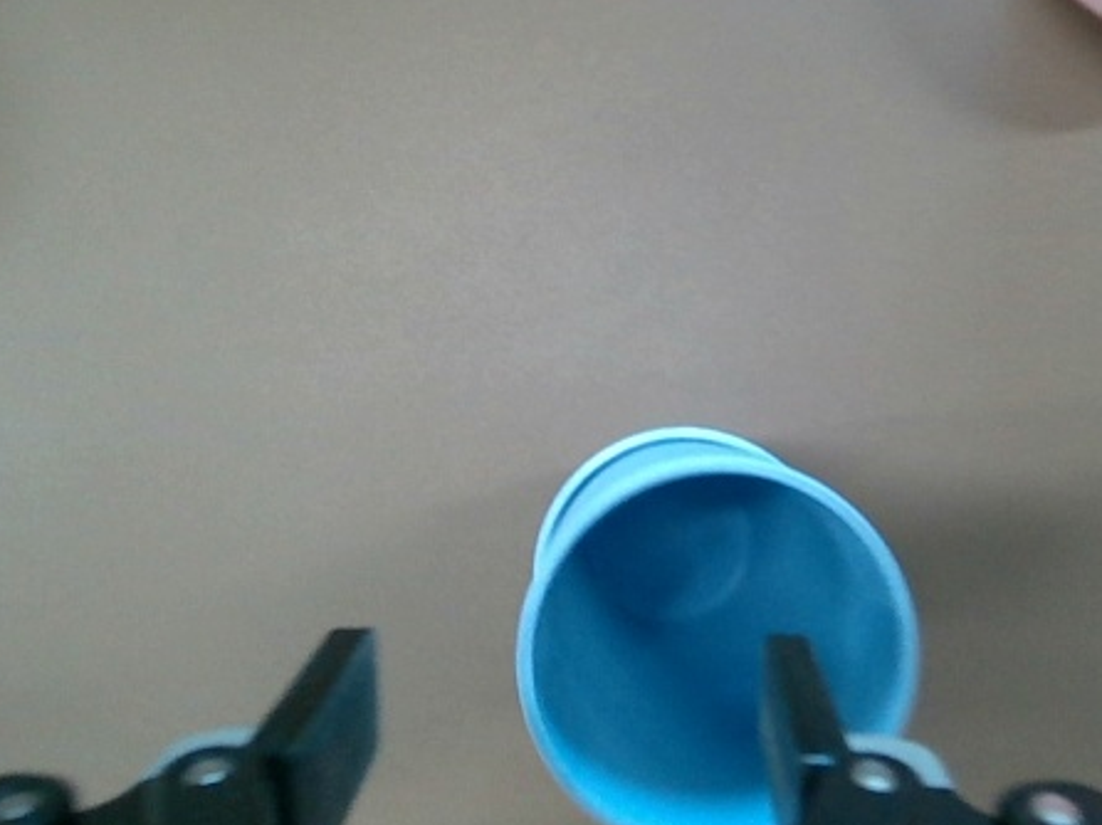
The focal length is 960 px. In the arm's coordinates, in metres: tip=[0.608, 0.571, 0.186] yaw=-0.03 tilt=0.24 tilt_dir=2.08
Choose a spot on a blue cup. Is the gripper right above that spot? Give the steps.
Blue cup: at (690, 549)
Spot straight below the gripper: (668, 544)
Error right in the image ≈ 0.008 m
Error up in the image ≈ -0.002 m
Image right, in the arm's axes = (cos(yaw), sin(yaw)) = (cos(-0.03), sin(-0.03)) = (1.000, -0.030)
Image up, in the arm's axes = (-sin(yaw), cos(yaw)) = (0.030, 1.000)
Move = error right × image right + error up × image up = 0.008 × (1.000, -0.030) + (-0.002) × (0.030, 1.000) = (0.008, -0.002) m
New position = tip + move = (0.608, 0.571) + (0.008, -0.002) = (0.616, 0.569) m
Distance to move = √(0.008² + (-0.002)²) = 0.008 m
Lined up (within 0.02 m)? 0.008 < 0.02, so yes
